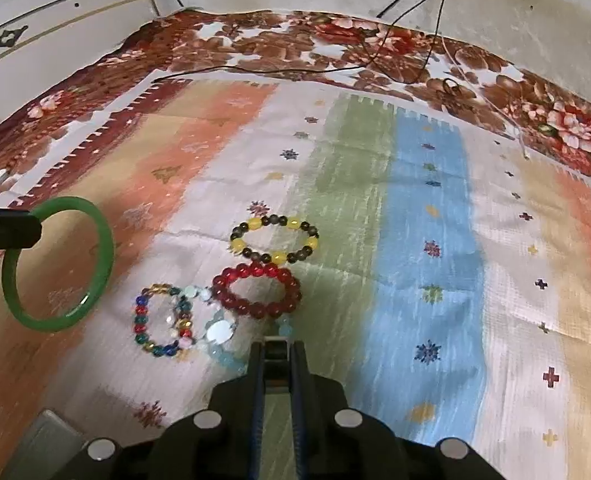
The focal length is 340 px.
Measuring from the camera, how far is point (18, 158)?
438mm

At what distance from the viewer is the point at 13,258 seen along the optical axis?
13.4 centimetres

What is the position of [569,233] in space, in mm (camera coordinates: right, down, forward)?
(401, -21, 381)

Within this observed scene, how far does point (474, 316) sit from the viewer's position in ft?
0.907

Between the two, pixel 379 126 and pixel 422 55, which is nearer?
pixel 379 126

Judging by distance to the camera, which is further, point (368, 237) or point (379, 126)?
point (379, 126)

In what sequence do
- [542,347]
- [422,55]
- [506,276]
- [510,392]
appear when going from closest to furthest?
1. [510,392]
2. [542,347]
3. [506,276]
4. [422,55]

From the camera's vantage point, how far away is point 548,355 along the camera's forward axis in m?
0.251

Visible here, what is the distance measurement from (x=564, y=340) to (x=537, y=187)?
0.952ft

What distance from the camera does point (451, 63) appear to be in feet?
2.384

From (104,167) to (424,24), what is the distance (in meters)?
0.896

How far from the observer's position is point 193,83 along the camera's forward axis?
0.621 metres

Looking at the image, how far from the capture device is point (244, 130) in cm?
48.4

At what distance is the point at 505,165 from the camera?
0.483m

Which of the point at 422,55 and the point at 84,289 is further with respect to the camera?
the point at 422,55

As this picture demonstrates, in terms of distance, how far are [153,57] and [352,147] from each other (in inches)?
24.03

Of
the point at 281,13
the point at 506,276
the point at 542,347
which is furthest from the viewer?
the point at 281,13

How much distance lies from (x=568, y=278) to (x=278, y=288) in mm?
355

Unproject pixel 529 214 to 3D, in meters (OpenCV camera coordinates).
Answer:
(0.328, -0.044, 0.397)

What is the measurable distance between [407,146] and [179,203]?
0.336m

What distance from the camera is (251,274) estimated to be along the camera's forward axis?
305 millimetres

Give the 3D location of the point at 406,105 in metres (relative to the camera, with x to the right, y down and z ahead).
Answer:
(0.209, -0.255, 0.584)

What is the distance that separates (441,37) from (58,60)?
41.22 inches
